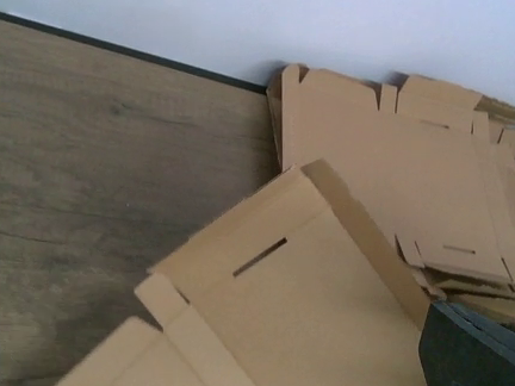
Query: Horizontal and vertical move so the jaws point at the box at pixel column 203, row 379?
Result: Just 3 mm left and 170 mm down.
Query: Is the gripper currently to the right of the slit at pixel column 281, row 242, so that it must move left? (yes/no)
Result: no
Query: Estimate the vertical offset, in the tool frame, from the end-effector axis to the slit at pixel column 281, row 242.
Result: Shift 108 mm down.
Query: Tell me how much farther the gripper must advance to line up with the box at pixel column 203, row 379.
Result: 132 mm from the fingertips.
